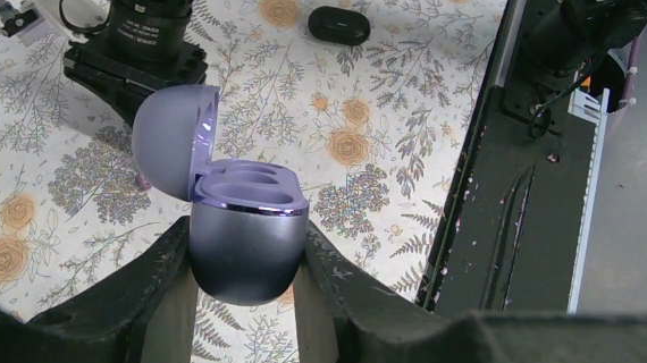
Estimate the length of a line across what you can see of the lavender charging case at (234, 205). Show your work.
Physical span: about 5.3 cm
Endpoints: (173, 87), (280, 294)
Span in the image = sqrt((280 - 173)^2 + (294 - 87)^2) = 233 px
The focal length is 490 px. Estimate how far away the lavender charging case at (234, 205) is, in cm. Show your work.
Depth = focal length * physical span / span in the image = 490 * 5.3 / 233 = 11.1 cm
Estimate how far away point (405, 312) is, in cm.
7.7
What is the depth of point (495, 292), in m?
0.446
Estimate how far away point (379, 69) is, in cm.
52.3
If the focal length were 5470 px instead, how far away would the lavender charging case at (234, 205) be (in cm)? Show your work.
Depth = focal length * physical span / span in the image = 5470 * 5.3 / 233 = 124.4 cm
